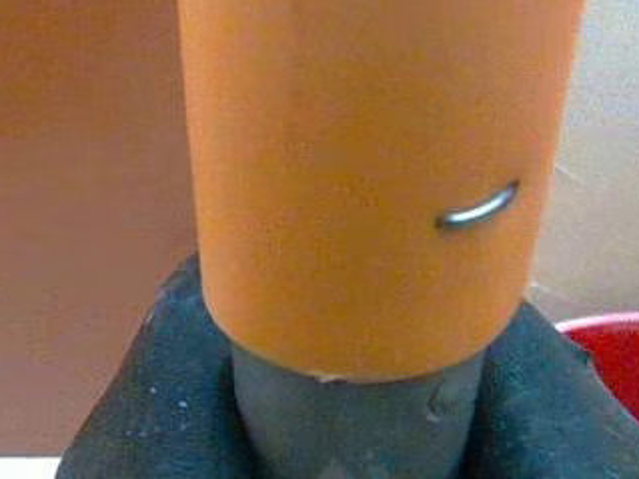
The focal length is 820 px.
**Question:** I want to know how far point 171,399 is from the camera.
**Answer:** It's roughly 6.4 centimeters from the lens.

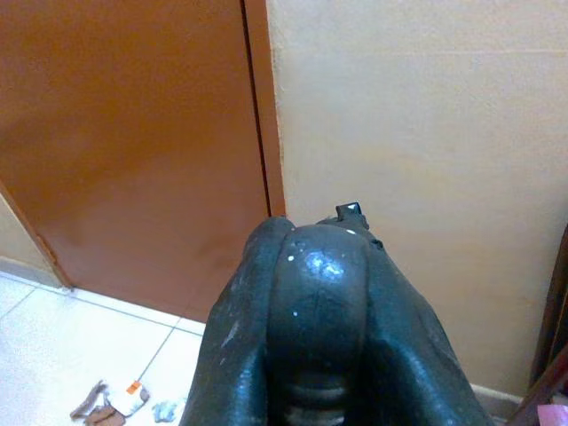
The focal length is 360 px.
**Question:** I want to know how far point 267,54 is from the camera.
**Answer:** It's roughly 49.9 centimeters from the lens.

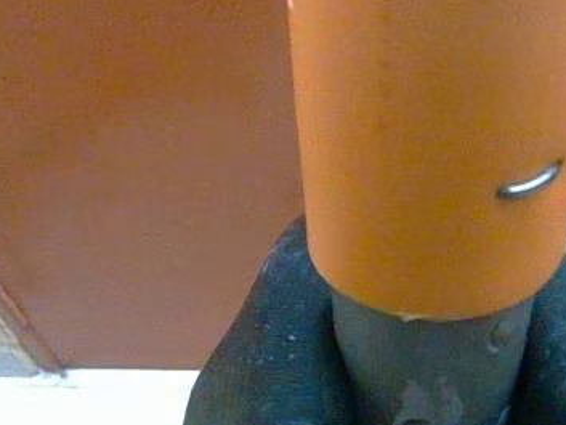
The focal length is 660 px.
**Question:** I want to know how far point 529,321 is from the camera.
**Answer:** It's roughly 6.6 centimeters from the lens.

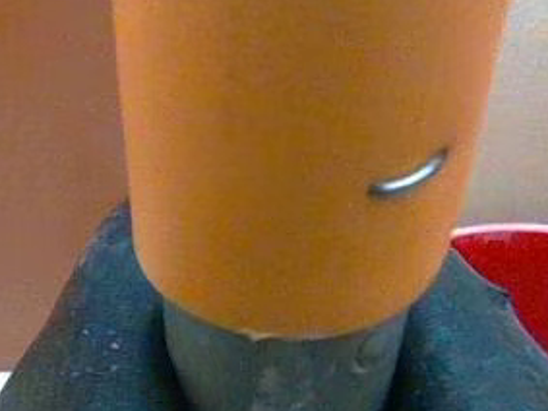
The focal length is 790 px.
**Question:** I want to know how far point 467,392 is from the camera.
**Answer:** It's roughly 6.3 centimeters from the lens.

